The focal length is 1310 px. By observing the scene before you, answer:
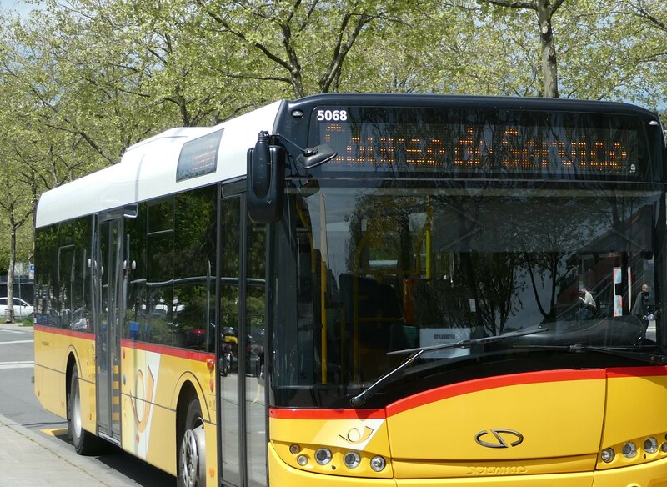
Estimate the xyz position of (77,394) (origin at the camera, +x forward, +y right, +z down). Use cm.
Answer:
(1407, -272, 161)

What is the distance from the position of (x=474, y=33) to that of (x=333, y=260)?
30259 mm

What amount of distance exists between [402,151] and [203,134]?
2.33 meters

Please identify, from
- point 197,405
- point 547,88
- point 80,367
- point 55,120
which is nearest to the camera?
point 197,405

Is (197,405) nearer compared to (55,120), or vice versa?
(197,405)

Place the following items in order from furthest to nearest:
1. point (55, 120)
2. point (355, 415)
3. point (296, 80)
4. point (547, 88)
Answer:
1. point (55, 120)
2. point (296, 80)
3. point (547, 88)
4. point (355, 415)

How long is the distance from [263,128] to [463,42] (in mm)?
30702

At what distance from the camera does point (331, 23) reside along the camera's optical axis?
32.0 m

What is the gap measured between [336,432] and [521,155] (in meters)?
2.05

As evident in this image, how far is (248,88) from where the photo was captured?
35.7m

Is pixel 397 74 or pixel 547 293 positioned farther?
pixel 397 74

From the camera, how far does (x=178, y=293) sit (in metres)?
9.93

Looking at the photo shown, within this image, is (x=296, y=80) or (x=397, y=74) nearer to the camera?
(x=296, y=80)

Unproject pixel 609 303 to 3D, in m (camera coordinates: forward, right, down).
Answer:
(7.97, 1.70, 0.37)

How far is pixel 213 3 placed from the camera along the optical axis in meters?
29.3

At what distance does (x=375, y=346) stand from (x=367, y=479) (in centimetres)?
77

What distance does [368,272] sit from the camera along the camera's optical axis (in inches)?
301

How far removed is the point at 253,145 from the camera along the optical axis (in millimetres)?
8188

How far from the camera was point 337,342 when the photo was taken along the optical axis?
7595mm

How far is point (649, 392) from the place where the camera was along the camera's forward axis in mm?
8000

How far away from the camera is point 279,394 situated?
7614 mm

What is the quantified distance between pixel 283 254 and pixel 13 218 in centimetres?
7199

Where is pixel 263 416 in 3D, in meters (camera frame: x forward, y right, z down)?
(7.88, -0.42, 1.04)
